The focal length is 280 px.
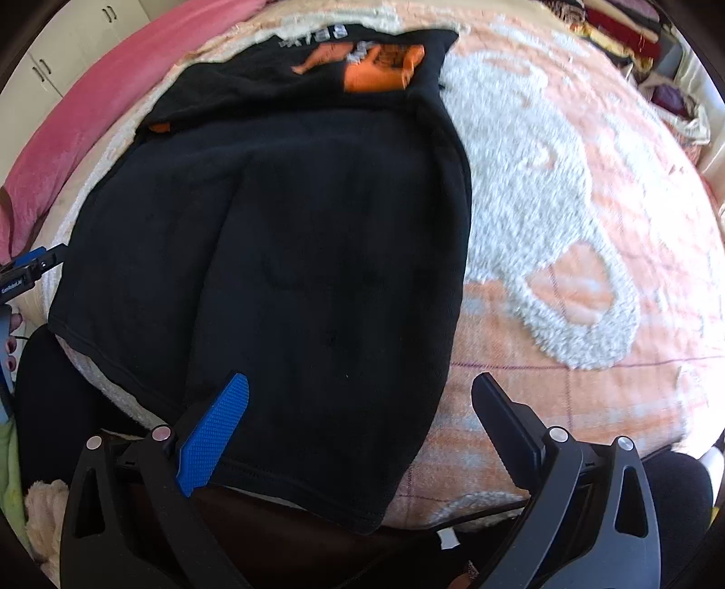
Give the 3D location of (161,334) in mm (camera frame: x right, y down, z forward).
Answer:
(-124, 23, 141)

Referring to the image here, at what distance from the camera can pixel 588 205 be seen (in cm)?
12.9

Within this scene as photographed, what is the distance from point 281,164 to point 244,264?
6.6 centimetres

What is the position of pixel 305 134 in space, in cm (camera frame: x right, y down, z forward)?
(-3.8, -11.4, 16.7)

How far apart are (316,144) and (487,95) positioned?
0.546ft

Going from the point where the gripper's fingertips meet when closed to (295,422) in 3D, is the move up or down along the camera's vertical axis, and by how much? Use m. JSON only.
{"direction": "down", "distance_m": 0.021}

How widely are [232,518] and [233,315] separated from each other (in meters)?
0.17

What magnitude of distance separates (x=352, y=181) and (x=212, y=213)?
0.09m

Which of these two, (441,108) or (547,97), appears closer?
(441,108)

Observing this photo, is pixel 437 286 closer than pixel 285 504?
Yes

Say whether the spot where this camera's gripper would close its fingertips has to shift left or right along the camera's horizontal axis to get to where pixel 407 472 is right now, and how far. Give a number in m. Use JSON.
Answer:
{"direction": "right", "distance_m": 0.022}

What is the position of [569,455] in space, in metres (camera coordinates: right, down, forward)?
(0.058, 0.043, 0.051)

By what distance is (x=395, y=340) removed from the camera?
0.388ft

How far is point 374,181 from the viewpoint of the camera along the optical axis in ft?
0.46

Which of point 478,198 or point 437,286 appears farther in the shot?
point 478,198

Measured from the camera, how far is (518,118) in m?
0.16

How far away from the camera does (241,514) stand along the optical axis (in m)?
0.15

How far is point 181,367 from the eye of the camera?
13.6cm

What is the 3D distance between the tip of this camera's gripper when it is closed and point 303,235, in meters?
0.08

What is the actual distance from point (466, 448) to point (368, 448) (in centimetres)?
4.7

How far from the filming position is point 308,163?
15.0 centimetres

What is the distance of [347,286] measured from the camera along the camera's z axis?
0.421ft

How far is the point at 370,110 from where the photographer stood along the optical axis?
0.17 meters

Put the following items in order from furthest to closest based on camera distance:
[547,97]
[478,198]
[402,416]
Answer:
[547,97] → [478,198] → [402,416]

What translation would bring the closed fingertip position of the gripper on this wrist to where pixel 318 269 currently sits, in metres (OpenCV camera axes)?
(-0.021, -0.050, 0.004)

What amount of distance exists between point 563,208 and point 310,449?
19.5 centimetres

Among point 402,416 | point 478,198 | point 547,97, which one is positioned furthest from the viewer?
point 547,97
